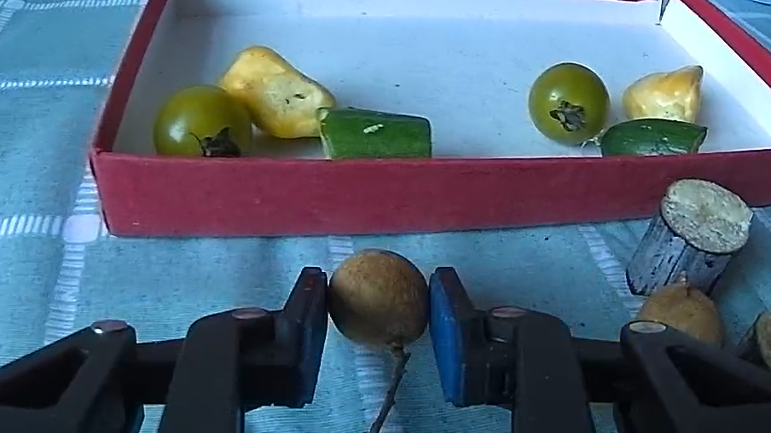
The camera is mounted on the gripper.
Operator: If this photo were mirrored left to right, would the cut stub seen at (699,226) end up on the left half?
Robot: Yes
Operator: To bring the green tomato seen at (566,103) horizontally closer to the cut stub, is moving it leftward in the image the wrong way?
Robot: Yes
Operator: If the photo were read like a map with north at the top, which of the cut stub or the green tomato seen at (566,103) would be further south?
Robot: The cut stub
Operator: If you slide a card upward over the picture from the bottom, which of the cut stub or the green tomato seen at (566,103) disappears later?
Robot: The green tomato
